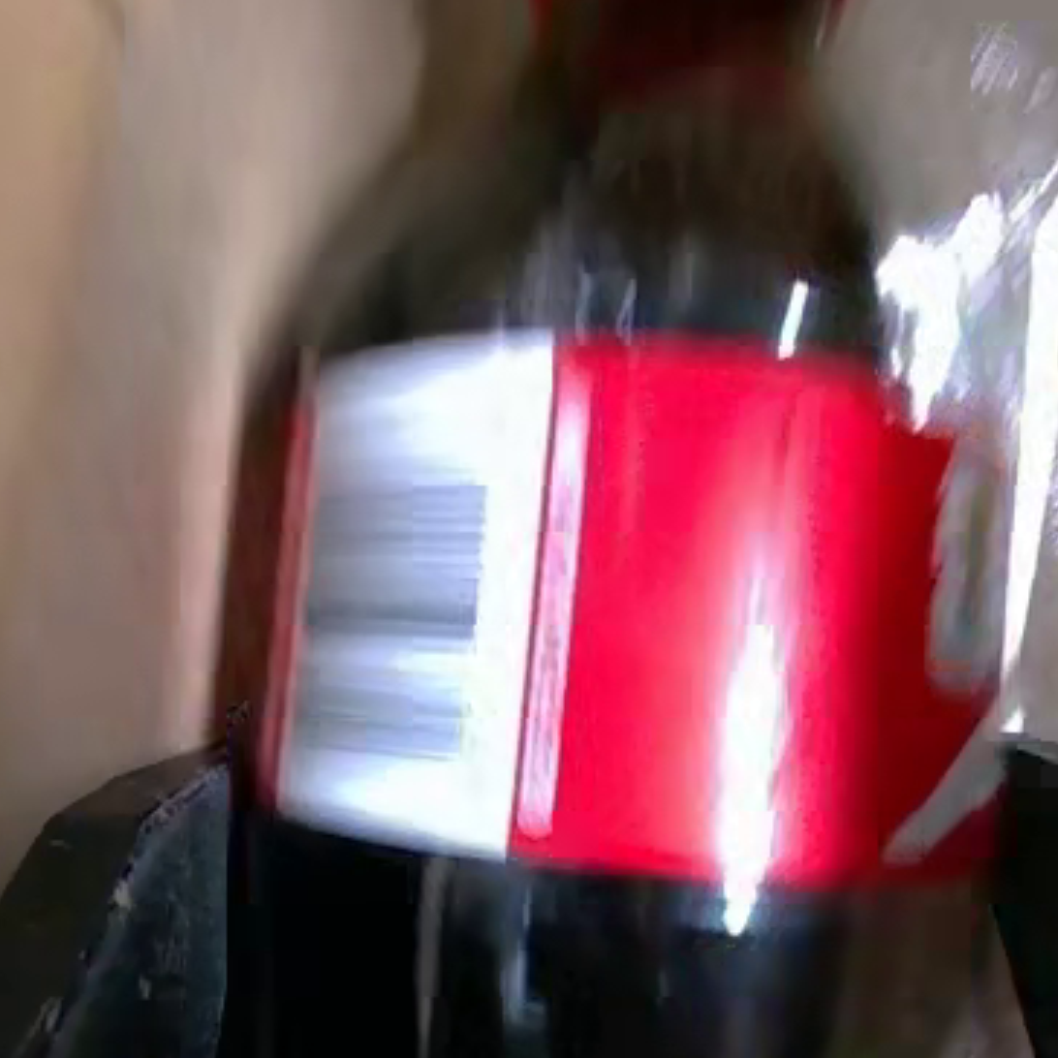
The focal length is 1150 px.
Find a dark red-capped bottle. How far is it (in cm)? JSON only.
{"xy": [617, 858], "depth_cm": 7.3}
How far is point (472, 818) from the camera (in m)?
0.074
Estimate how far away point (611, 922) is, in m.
0.073
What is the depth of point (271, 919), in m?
0.085
